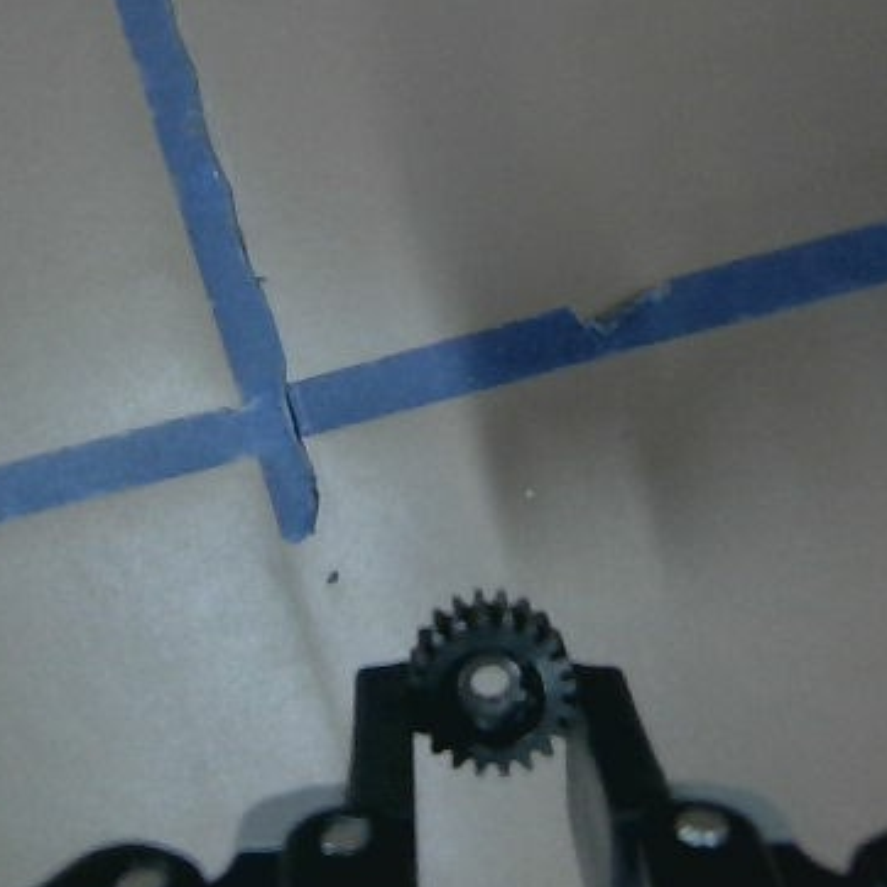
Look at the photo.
The z-distance from the camera to the small dark gear is 15.0 cm.
From the wrist cam's viewpoint, getting the tool on the small dark gear means going up.
